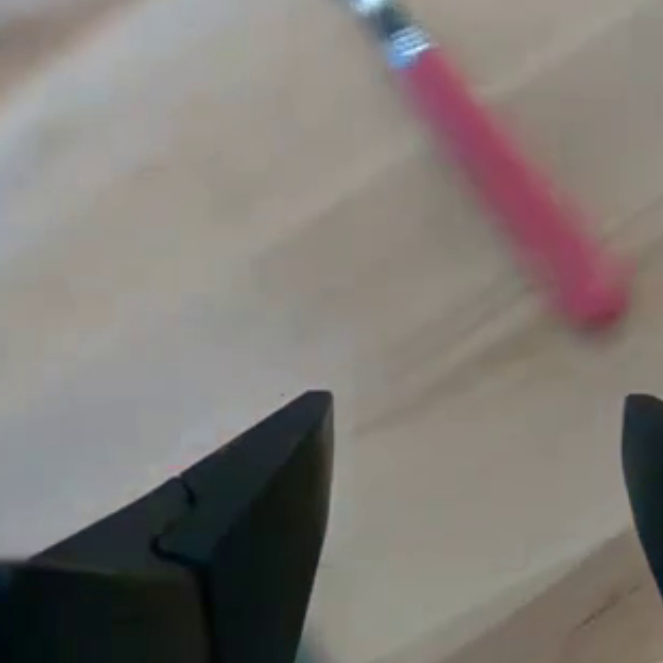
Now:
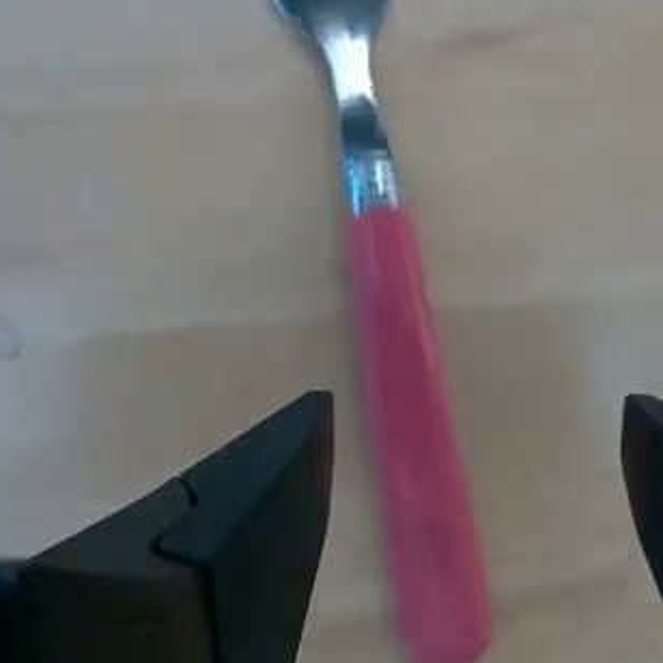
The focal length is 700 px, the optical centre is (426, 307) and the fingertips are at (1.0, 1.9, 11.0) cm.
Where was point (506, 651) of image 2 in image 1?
[649, 296]
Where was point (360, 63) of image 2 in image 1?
out of view
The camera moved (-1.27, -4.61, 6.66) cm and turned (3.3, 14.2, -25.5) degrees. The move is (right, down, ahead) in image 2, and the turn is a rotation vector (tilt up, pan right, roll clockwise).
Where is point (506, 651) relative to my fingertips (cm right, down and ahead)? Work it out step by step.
Same point in image 1: (649, 296)
Lens distortion: small
Without the rotation = (649, 296) rotated by (-3.3, -14.2, 25.5) degrees = (450, 391)
Parallax in y = 391 - 651 = -260 px
Pixels from centre = 391 - 307 = 84 px
Depth = (focal length * move down - pixels from centre * move ahead) / parallax = (700 * (-4.61) - 84 * 6.66) / (-260) = (-3227 - 559.44) / (-260) = -3786.44 / (-260) = 14.6 cm
Right of the camera = (x - centre x) * depth / focal length = (506 - 426) * 14.6 / 700 = 1.7 cm
Down from the camera = (y - centre y) * depth / focal length = (651 - 307) * 14.6 / 700 = 7.2 cm
Offset = (right, down, depth) - fingertips = (1.7, 7.2, 14.6) - (1.0, 1.9, 11.0) = (0.7, 5.3, 3.6) cm
Would the fingertips close on that exact spot? no
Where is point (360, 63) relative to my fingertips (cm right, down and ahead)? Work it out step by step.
Same point in image 1: out of view, so can't triangulate
Estimated depth ≈ 13.8 cm
Right of the camera = (x - centre x) * depth / focal length = (360 - 426) * 13.8 / 700 = -1.3 cm
Down from the camera = (y - centre y) * depth / focal length = (63 - 307) * 13.8 / 700 = -4.8 cm
Offset = (right, down, depth) - fingertips = (-1.3, -4.8, 13.8) - (1.0, 1.9, 11.0) = (-2.3, -6.7, 2.8) cm
Would the fingertips close on that exact spot? no
